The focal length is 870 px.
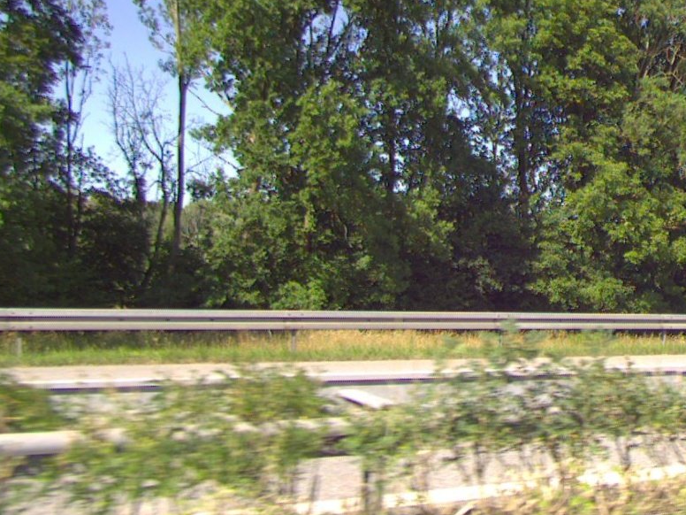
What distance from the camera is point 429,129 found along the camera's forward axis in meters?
38.5

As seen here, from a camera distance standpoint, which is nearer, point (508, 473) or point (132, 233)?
point (508, 473)

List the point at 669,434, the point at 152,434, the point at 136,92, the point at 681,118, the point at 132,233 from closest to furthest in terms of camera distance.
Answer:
the point at 152,434
the point at 669,434
the point at 681,118
the point at 132,233
the point at 136,92

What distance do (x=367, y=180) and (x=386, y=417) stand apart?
3368 centimetres

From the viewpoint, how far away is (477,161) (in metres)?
43.5

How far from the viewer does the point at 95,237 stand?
1871 inches

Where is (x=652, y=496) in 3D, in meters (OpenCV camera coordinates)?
(0.89, 0.67, 2.39)

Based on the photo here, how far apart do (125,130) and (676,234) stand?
28090mm

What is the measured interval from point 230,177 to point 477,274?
40.7 ft

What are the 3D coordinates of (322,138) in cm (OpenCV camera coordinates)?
(-64, -418, 3299)

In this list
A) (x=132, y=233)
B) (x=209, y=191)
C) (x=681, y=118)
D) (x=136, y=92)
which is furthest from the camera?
(x=136, y=92)

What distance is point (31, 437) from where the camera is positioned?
283 cm

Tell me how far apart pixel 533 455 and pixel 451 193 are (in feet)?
123

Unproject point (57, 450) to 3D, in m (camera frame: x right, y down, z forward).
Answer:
(-0.96, 0.64, 3.25)

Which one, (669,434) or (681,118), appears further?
(681,118)

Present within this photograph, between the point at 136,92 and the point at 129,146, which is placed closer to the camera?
the point at 129,146

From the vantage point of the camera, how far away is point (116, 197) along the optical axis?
4721 centimetres

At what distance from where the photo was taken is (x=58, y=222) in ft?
148

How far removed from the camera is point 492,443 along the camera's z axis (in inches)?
124

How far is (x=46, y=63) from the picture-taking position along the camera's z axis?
34.9m

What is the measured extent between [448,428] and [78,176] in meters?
47.5

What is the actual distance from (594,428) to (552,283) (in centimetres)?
4035

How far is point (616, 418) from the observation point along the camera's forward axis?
334 cm
